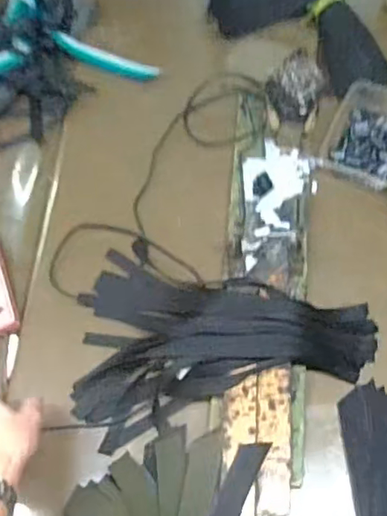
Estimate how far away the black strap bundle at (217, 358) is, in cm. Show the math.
Endpoints: (78, 297), (372, 360)
Real size ≈ 36.0 cm
Size in the image = sqrt((372 - 78)^2 + (360 - 297)^2) = 301 px
Focal length ≈ 560 px
Distance = focal length * real size / size in the image = 560 * 36.0 / 301 = 67.0 cm
